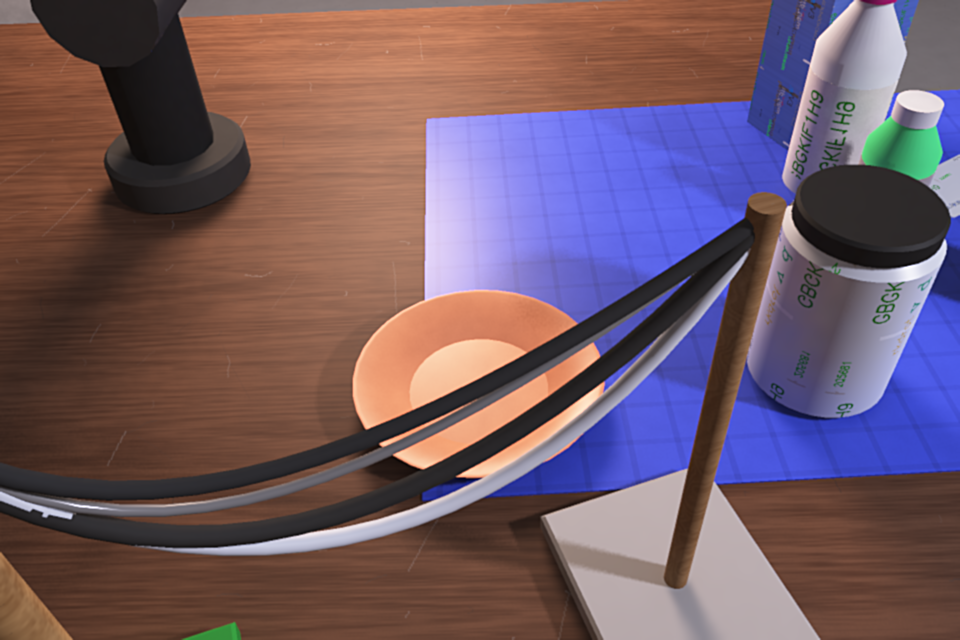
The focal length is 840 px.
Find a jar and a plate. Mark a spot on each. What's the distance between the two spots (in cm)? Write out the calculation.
Jar: at (846, 287), depth: about 45.4 cm
Plate: at (457, 356), depth: about 57.6 cm
Offset across the image: about 21.9 cm
Depth offset = 57.6 - 45.4 = 12.2 cm
Total distance = sqrt(offset across the image^2 + depth offset^2) = sqrt(21.9^2 + 12.2^2) = 25.1 cm
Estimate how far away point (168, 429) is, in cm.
54.6
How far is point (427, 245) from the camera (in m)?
0.67
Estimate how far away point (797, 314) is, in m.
0.49
